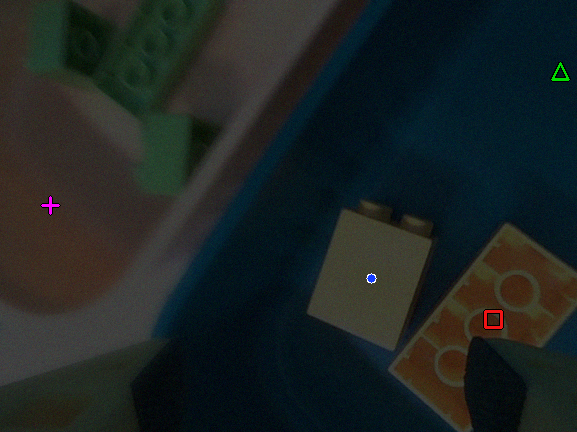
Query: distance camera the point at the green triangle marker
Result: 0.171 metres
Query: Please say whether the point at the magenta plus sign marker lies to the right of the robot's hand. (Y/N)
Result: N
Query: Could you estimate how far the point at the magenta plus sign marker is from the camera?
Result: 0.223 metres
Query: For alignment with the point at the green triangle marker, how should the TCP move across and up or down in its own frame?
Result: right by 0.086 metres, up by 0.033 metres
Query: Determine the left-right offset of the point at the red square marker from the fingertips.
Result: right by 0.055 metres
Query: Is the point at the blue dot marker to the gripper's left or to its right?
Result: right
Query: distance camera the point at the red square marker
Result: 0.153 metres
